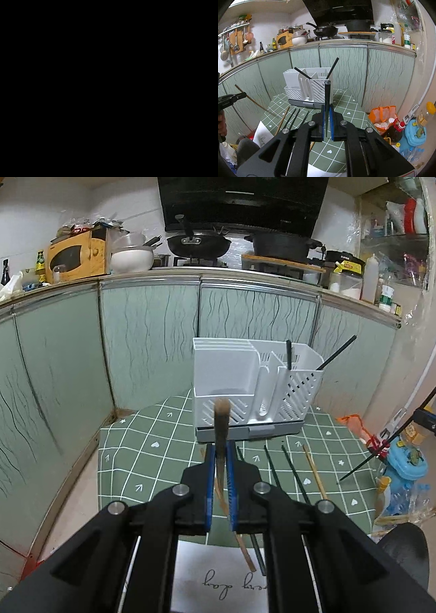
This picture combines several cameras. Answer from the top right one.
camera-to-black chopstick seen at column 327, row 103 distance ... 0.110 m
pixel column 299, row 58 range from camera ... 0.912 m
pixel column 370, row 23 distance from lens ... 0.593 m
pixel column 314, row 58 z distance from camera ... 0.816 m
